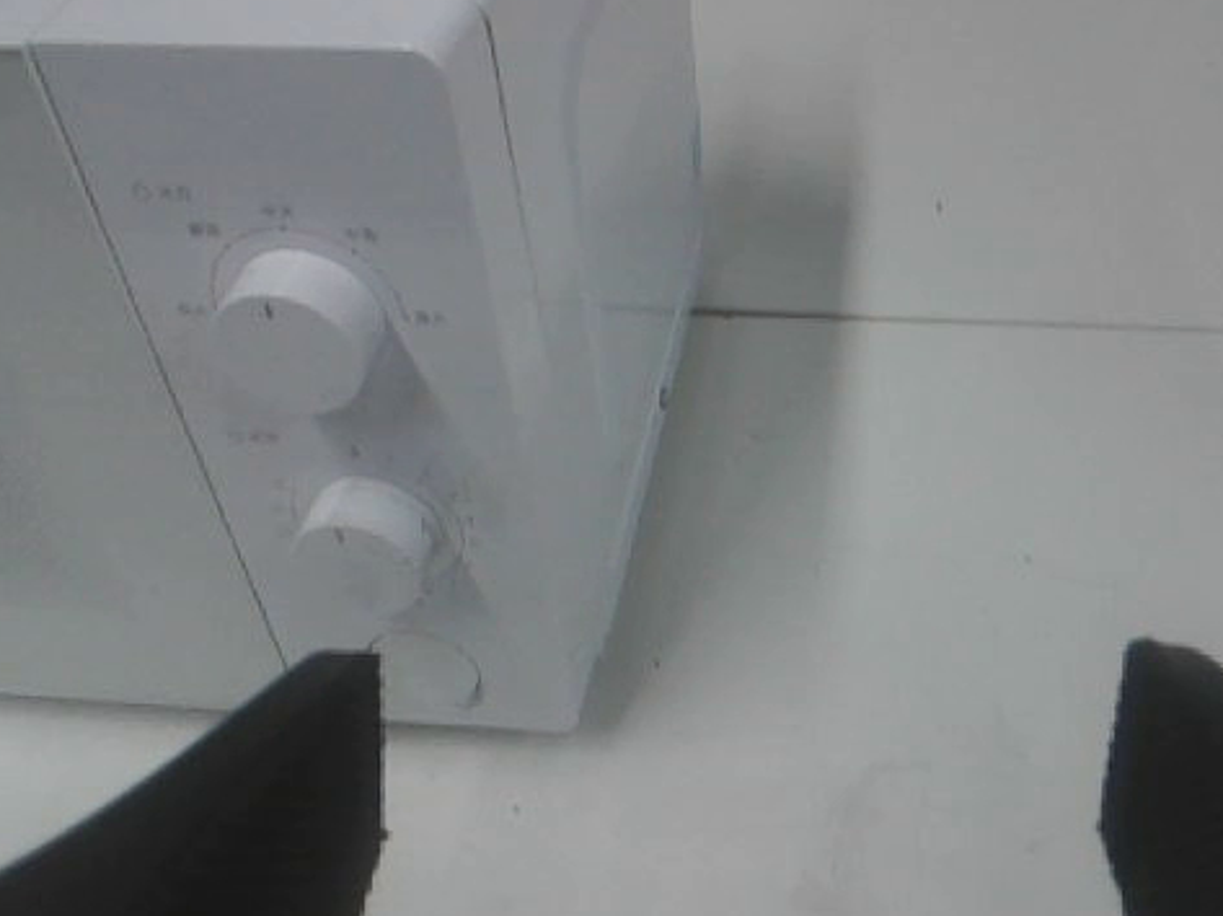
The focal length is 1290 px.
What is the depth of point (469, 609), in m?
0.39
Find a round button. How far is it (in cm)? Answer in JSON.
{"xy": [298, 319], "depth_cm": 30.4}
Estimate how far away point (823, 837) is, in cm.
40.6
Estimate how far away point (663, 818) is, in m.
0.41
